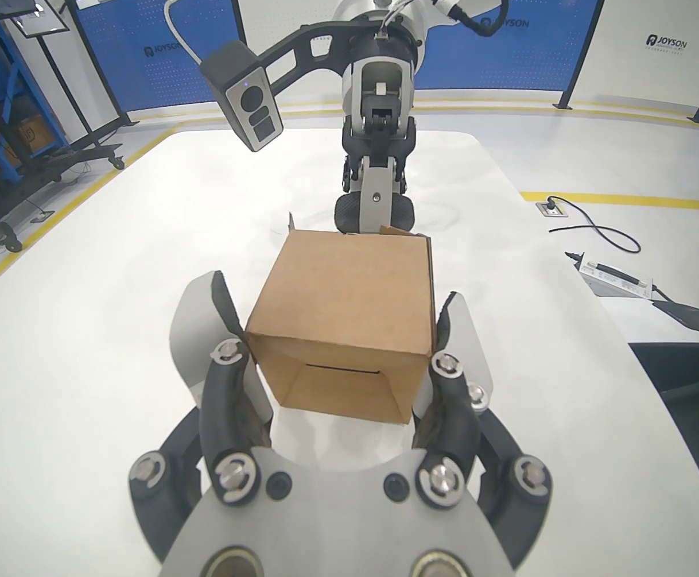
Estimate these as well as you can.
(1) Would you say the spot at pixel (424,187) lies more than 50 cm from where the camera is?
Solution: no
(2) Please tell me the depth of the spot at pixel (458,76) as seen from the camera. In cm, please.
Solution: 244.2
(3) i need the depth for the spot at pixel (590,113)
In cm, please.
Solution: 242.0
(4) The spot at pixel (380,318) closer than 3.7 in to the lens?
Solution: no
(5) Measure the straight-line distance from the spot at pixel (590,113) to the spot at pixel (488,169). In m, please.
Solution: 3.171
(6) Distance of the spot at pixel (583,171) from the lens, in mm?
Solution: 1649
